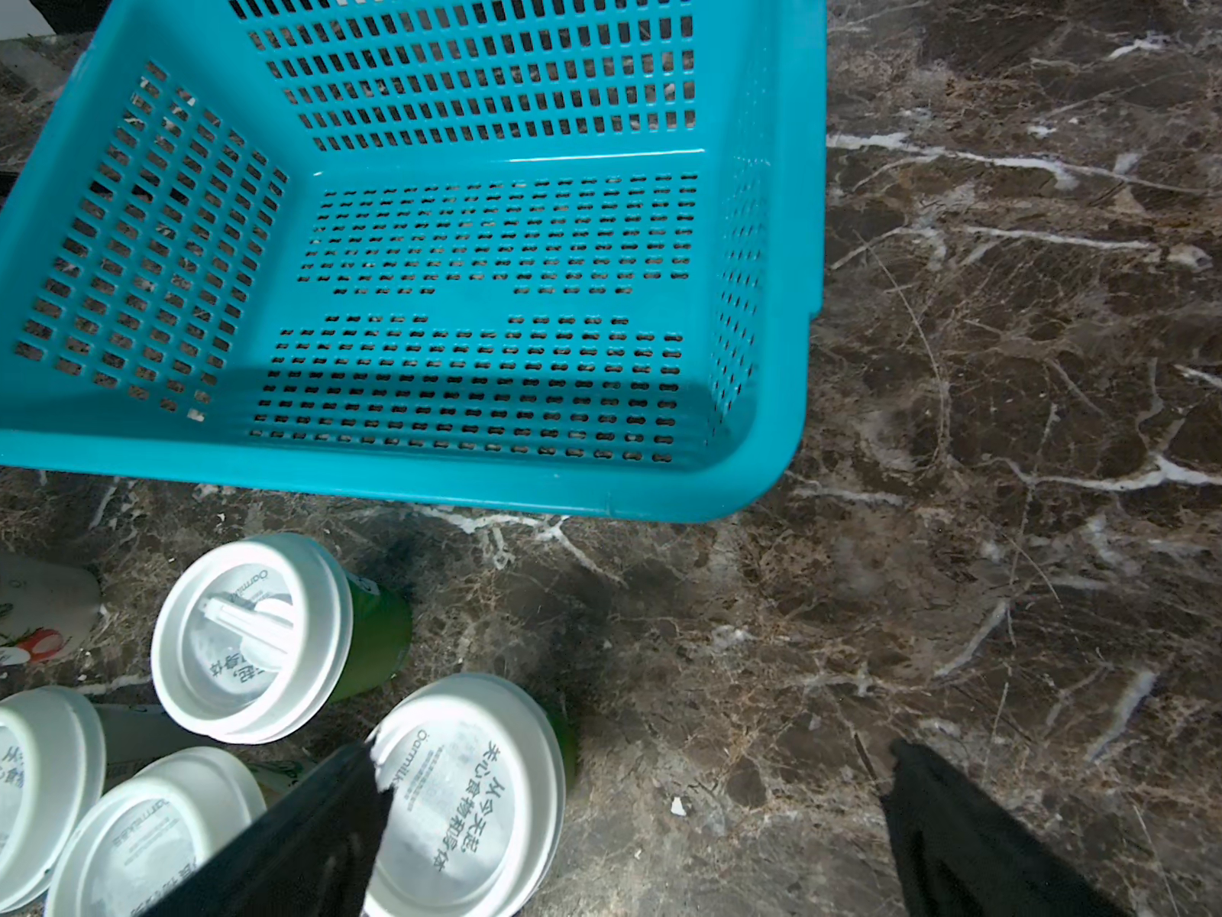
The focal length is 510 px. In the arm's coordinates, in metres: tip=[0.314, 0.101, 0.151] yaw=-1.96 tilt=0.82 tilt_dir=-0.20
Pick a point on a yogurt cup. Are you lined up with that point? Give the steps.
Yogurt cup: at (280, 635)
Going straight down, the gripper lands at: (693, 708)
Error right in the picture: about -0.148 m
Error up in the picture: about 0.024 m
Picture right, in the arm's axes = (cos(yaw), sin(yaw)) = (cos(-1.96), sin(-1.96)) = (-0.379, -0.925)
Picture up, in the arm's axes = (-sin(yaw), cos(yaw)) = (0.925, -0.379)
Move = error right * picture right + error up * picture up = -0.148 * (-0.379, -0.925) + 0.024 * (0.925, -0.379) = (0.078, 0.128) m
Target = tip + move = (0.314, 0.101) + (0.078, 0.128) = (0.392, 0.229) m
Distance to move = sqrt(0.078^2 + 0.128^2) = 0.150 m
Lined up (within 0.02 m)? 0.150 >= 0.02, so no
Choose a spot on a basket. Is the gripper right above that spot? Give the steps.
Basket: at (398, 250)
Going straight down, the gripper lands at: (693, 708)
Error right in the picture: about -0.177 m
Error up in the picture: about 0.244 m
Picture right, in the arm's axes = (cos(yaw), sin(yaw)) = (cos(-1.96), sin(-1.96)) = (-0.379, -0.925)
Picture up, in the arm's axes = (-sin(yaw), cos(yaw)) = (0.925, -0.379)
Move = error right * picture right + error up * picture up = -0.177 * (-0.379, -0.925) + 0.244 * (0.925, -0.379) = (0.293, 0.071) m
Target = tip + move = (0.314, 0.101) + (0.293, 0.071) = (0.607, 0.172) m
Distance to move = sqrt(0.293^2 + 0.071^2) = 0.301 m
Lined up (within 0.02 m)? 0.301 >= 0.02, so no
